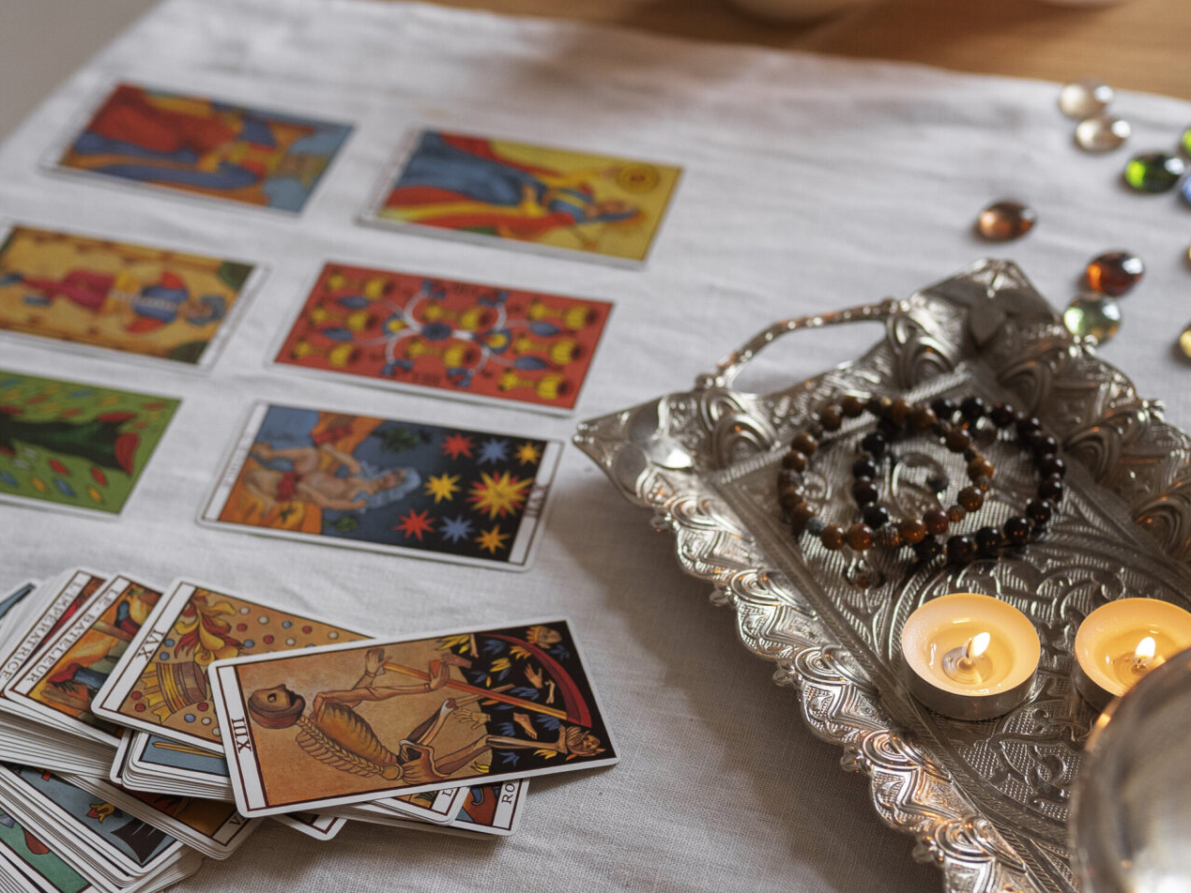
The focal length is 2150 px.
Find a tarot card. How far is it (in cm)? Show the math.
Position in the image: (404, 715)
Edges: (222, 738), (592, 695)
Span in pixels = √((592 − 222)² + (738 − 695)²) = 372 px
True span ≈ 10.8 cm
Distance = focal length × true span ÷ span in pixels = 2150 × 10.8 ÷ 372 = 62.4 cm
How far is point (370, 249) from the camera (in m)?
0.785
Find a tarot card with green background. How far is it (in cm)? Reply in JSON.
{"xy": [4, 433], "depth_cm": 72.5}
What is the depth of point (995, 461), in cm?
67.5
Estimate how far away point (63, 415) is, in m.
0.731
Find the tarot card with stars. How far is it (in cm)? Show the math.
Position in the image: (389, 486)
Edges: (224, 472), (546, 496)
Span in pixels = √((546 − 224)² + (496 − 472)²) = 323 px
True span ≈ 10.5 cm
Distance = focal length × true span ÷ span in pixels = 2150 × 10.5 ÷ 323 = 69.9 cm
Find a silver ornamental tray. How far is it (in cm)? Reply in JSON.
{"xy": [1039, 750], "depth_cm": 59.8}
